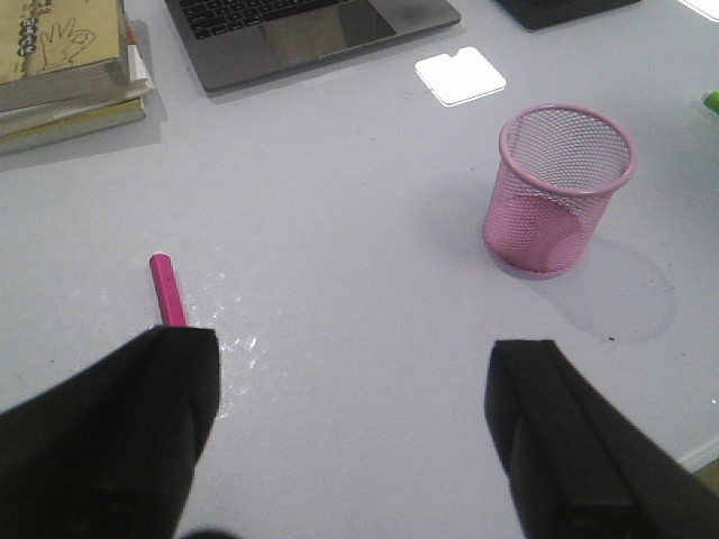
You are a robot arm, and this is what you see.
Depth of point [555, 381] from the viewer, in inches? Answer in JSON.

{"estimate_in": 3.8}

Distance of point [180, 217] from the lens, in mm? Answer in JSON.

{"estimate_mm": 475}

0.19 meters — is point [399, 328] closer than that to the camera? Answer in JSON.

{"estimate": false}

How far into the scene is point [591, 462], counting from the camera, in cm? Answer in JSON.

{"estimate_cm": 7.6}

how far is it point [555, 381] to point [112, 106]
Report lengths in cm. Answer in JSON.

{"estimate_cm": 54.7}

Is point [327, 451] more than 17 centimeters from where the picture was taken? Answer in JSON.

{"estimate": true}

